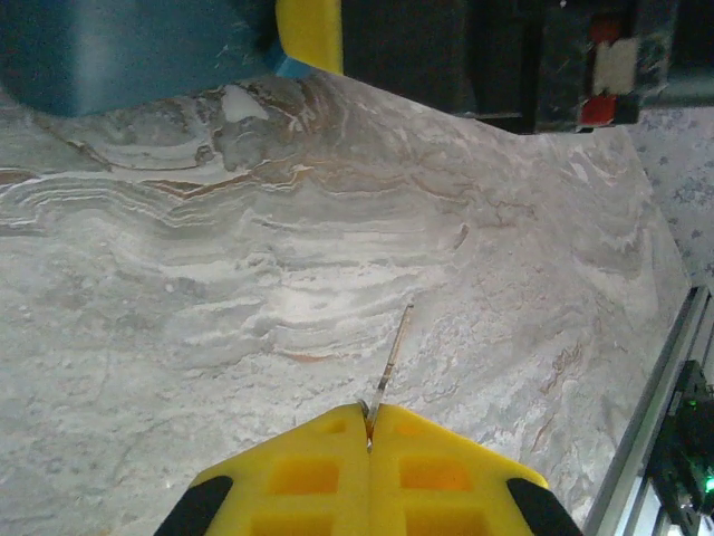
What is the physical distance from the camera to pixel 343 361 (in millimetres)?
190

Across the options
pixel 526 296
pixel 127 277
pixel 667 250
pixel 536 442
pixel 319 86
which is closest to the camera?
pixel 127 277

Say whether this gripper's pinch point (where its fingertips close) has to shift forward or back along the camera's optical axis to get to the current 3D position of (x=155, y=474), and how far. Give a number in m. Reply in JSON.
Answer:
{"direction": "forward", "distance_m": 0.041}

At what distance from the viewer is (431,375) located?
0.222 meters

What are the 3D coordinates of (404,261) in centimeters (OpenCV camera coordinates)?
(2.2, -0.4, 23.2)

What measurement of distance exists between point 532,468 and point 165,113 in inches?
10.41

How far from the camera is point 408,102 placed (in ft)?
0.902

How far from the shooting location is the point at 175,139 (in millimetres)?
168

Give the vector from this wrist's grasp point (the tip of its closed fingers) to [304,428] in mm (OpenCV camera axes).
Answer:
(-12, -6, -13)

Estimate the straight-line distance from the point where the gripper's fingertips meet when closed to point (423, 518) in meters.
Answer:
0.035

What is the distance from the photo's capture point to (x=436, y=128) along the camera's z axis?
11.28 inches

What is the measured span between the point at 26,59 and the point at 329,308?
0.131 m

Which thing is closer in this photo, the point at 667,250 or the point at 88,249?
the point at 88,249

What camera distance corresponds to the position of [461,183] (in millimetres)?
288

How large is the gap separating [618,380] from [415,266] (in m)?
0.241

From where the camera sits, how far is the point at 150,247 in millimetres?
151

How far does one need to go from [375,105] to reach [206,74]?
12.8cm

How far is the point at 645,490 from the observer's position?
1.110 feet

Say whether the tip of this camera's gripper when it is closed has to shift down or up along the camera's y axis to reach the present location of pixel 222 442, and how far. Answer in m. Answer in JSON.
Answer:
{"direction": "down", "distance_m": 0.024}

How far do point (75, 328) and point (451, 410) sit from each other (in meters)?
0.170

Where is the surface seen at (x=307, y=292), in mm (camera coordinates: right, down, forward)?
(-24, 10, 188)

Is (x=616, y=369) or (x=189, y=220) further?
(x=616, y=369)

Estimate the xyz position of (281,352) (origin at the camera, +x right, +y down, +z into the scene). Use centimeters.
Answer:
(-3.2, 3.3, 17.2)

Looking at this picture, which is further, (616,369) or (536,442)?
(616,369)

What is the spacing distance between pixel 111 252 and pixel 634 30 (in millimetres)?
151

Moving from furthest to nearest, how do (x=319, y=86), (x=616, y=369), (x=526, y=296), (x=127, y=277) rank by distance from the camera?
(x=616, y=369) → (x=526, y=296) → (x=319, y=86) → (x=127, y=277)

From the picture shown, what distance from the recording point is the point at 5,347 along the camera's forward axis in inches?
4.68
